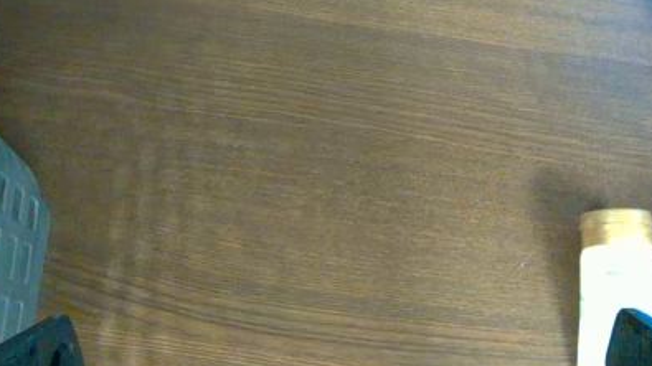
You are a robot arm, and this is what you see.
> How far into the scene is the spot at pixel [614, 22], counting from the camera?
Its depth is about 475 millimetres.
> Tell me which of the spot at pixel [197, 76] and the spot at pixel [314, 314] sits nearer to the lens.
The spot at pixel [314, 314] is closest.
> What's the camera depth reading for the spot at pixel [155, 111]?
The camera is 452 millimetres from the spot at pixel [155, 111].
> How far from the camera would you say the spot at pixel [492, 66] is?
Its depth is about 461 millimetres.
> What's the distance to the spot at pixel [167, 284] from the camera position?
Somewhere near 406 millimetres.
